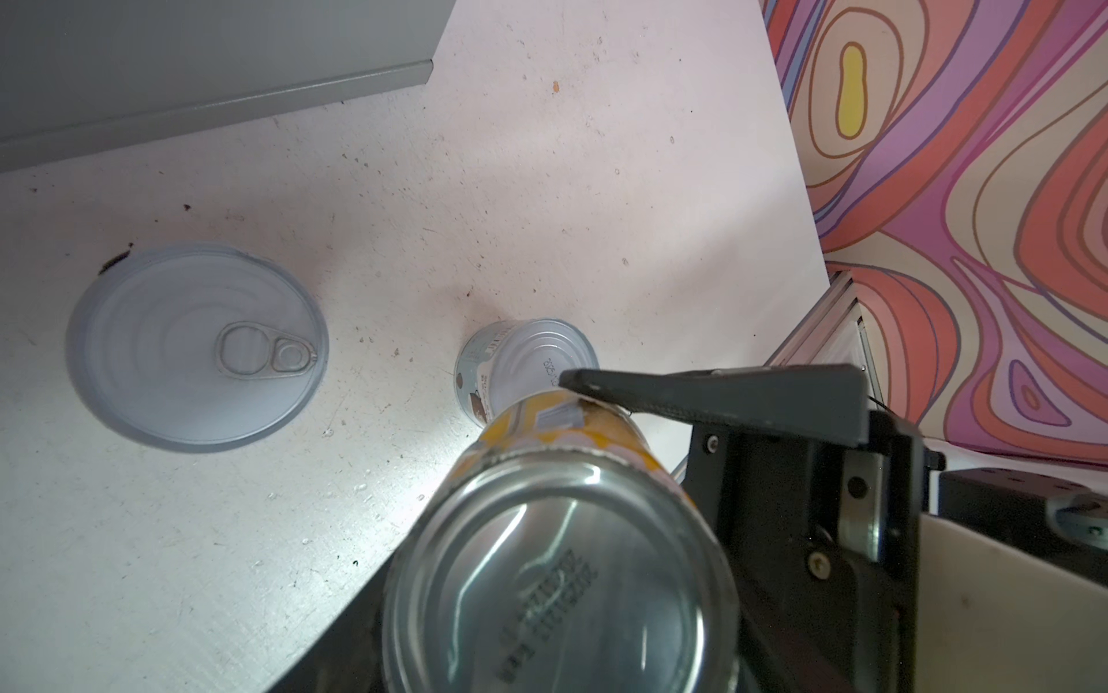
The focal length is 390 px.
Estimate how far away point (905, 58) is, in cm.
41.1
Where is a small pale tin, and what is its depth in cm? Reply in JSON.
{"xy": [527, 365], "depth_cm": 21.8}
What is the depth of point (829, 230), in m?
0.55
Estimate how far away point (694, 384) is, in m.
0.10
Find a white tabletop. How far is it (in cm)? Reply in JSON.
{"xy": [540, 151], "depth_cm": 28.9}
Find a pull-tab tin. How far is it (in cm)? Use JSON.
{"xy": [198, 348], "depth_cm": 14.5}
